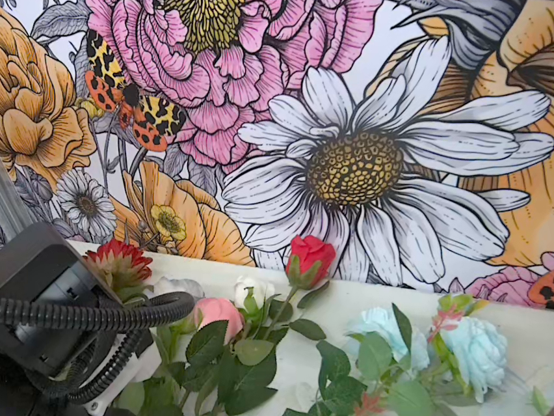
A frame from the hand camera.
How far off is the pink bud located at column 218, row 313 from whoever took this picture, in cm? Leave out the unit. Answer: 46.0
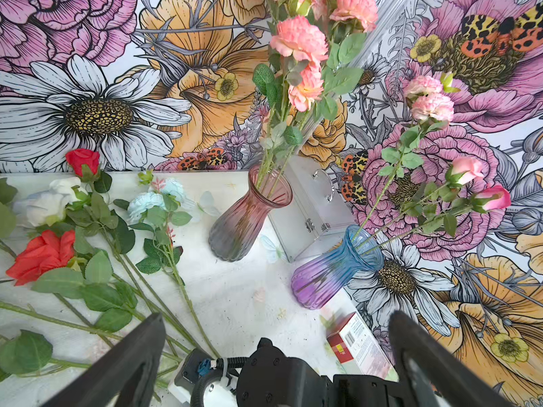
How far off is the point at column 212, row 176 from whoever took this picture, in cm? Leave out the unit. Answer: 70.0
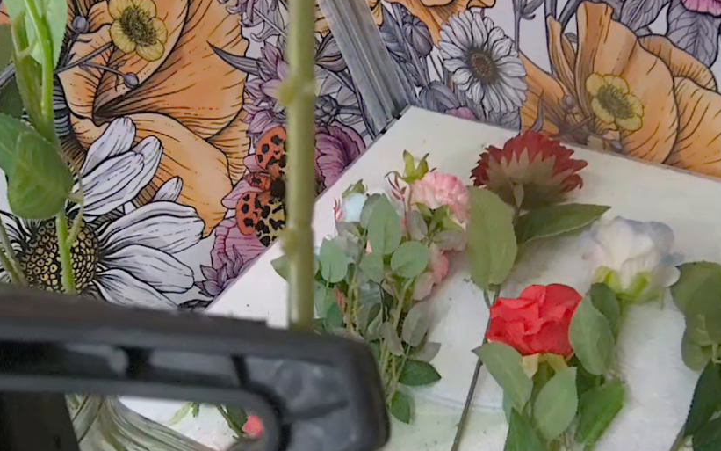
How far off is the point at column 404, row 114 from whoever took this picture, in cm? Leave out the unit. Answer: 82.6
